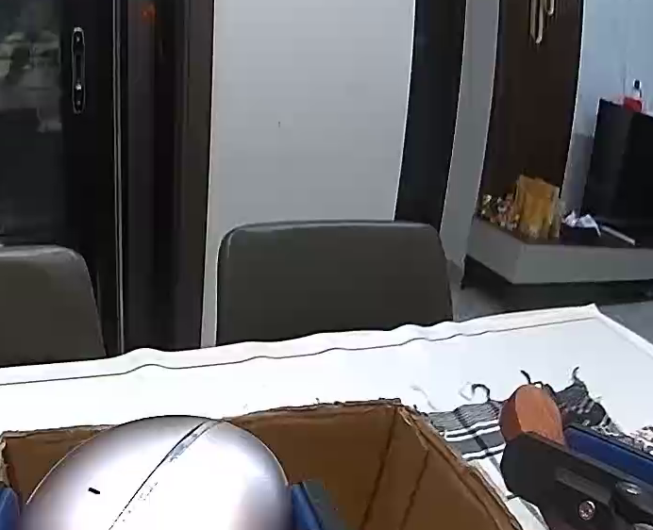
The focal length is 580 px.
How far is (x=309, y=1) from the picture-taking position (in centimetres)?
141.5

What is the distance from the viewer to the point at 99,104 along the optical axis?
136.0 cm

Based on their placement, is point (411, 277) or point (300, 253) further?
point (411, 277)

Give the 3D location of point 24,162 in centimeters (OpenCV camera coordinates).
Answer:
(-75.1, -28.3, 132.6)

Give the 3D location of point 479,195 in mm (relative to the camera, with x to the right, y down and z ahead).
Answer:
(824, -373, 2998)

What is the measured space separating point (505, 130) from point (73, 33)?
7.384 feet

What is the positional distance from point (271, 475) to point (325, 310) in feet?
2.21

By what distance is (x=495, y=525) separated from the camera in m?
0.26

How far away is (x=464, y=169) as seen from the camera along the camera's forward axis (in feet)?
10.09

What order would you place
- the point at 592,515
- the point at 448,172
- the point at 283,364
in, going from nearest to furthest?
1. the point at 592,515
2. the point at 283,364
3. the point at 448,172

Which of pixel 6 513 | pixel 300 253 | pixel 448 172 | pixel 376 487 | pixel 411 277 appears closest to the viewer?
pixel 6 513

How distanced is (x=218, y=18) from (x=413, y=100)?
6.154 ft

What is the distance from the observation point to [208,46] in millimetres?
1332

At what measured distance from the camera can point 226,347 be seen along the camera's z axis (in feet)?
2.18

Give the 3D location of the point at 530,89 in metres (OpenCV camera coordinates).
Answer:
(1.129, -0.932, 2.870)

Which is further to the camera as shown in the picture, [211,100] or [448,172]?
[448,172]

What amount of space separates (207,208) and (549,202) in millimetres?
1897

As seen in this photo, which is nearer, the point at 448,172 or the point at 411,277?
the point at 411,277

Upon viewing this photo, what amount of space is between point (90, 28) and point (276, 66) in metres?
0.47

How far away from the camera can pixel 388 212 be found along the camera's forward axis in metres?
1.78

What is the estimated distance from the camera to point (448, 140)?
318.2 cm

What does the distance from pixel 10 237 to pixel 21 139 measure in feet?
0.91

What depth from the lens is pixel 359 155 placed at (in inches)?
65.06
